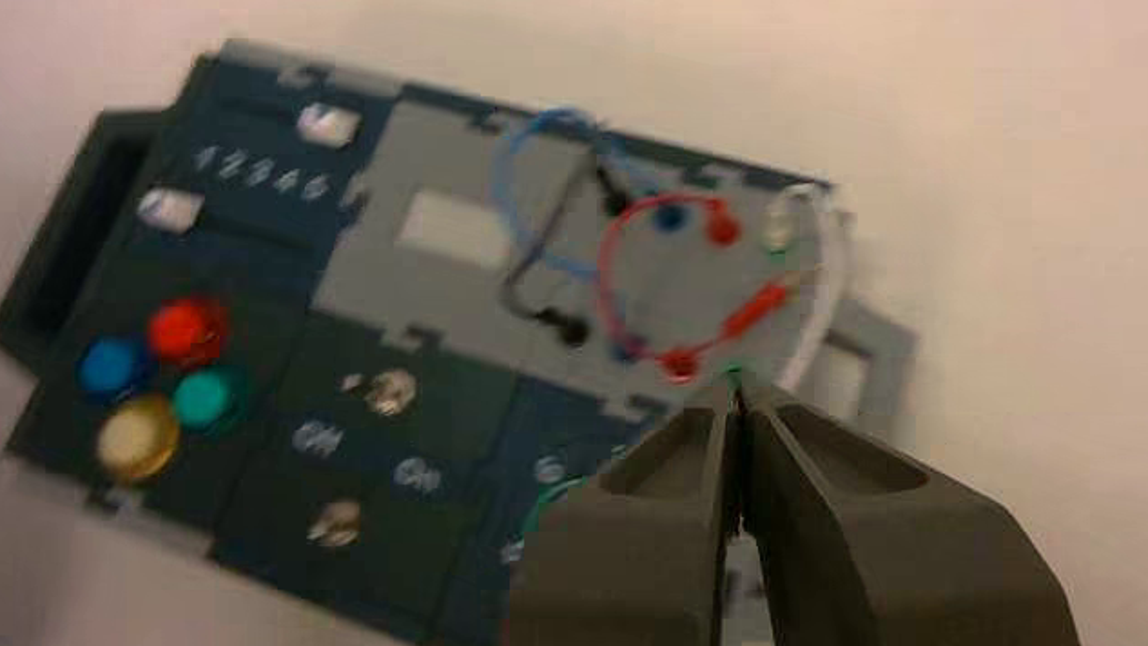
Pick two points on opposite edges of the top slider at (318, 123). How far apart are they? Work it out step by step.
Actual size ≈ 2.4 cm
Edges: (298, 118), (354, 132)
Size in pixels = √((354 − 298)² + (132 − 118)²) = 58 px
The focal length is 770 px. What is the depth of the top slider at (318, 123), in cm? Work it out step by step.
Depth = focal length × actual size ÷ size in pixels = 770 × 2.4 ÷ 58 = 31.9 cm
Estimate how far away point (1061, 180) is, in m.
0.39
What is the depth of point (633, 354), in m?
0.30
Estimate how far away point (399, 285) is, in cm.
32.5
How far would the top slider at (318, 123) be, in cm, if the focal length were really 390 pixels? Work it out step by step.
Depth = focal length × actual size ÷ size in pixels = 390 × 2.4 ÷ 58 = 16.1 cm
